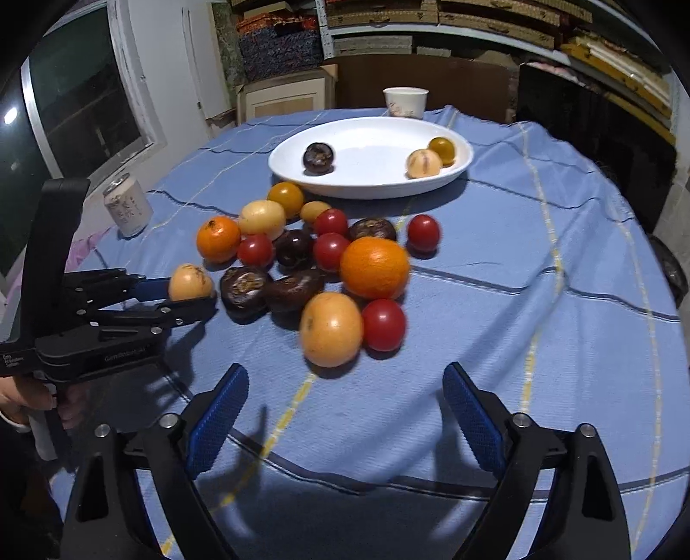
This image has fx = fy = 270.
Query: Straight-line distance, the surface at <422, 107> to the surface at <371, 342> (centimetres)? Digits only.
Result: 40.2
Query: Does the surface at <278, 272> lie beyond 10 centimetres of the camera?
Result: yes
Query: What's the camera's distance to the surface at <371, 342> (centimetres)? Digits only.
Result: 15.0
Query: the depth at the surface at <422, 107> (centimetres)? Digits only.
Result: 34.4
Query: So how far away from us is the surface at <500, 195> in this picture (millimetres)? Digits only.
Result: 256
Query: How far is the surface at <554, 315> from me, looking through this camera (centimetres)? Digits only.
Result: 15.5
